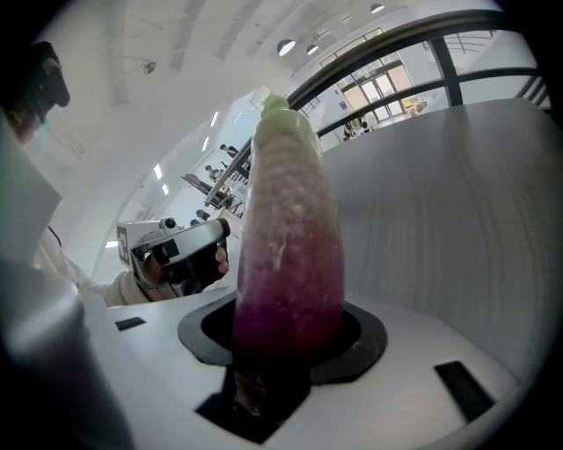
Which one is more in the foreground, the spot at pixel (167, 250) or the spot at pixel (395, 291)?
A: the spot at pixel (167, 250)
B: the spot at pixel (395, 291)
A
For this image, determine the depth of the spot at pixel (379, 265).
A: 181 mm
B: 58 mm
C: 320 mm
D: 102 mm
A
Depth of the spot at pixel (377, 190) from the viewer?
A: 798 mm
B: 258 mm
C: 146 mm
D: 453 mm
B
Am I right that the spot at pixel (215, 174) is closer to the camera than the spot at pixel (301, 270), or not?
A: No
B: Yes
A
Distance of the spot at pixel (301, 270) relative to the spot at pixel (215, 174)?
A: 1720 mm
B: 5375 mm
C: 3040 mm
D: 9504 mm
B
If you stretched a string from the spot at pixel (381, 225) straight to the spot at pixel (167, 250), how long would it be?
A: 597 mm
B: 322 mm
B
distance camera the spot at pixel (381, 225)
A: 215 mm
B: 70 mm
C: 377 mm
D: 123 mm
A
